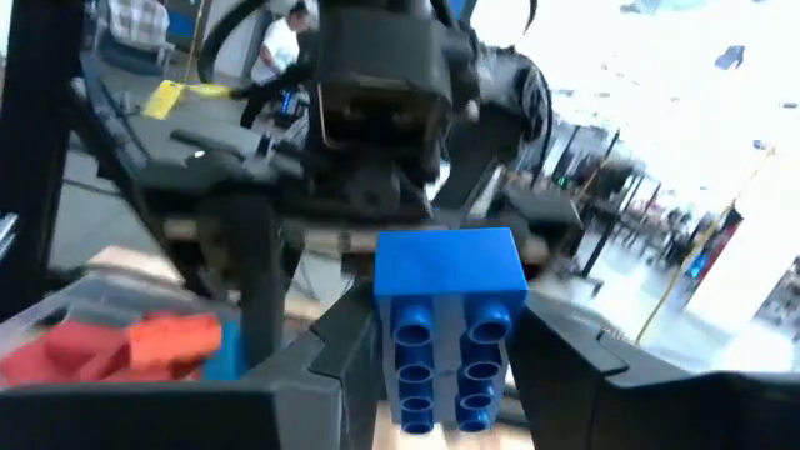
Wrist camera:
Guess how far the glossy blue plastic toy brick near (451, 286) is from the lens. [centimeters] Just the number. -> 9
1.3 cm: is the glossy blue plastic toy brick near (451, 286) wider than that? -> yes
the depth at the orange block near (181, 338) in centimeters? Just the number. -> 32
